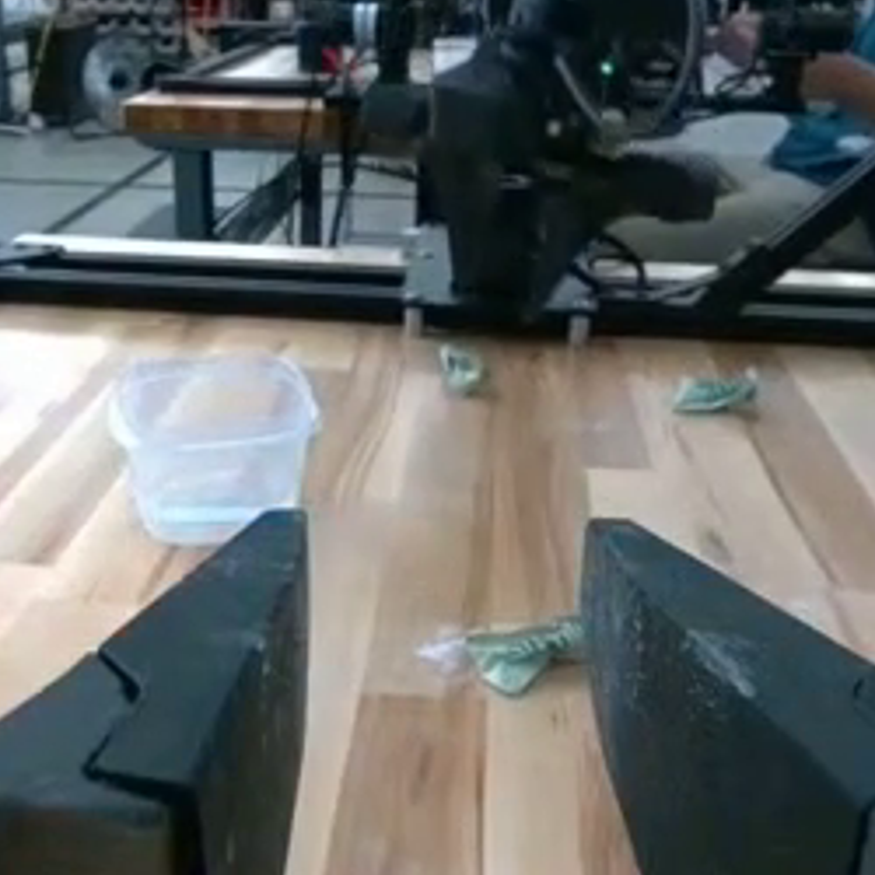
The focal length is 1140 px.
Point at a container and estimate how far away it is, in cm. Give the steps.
Pixel: (190, 456)
Edges: (127, 451), (306, 451)
Size in pixels = 306 − 127 = 179 px
Actual size ≈ 7.4 cm
Distance = focal length × actual size / size in pixels = 1140 × 7.4 / 179 = 47.1 cm
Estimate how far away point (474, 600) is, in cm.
45.2
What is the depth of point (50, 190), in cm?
406.2
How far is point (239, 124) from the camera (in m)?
1.365
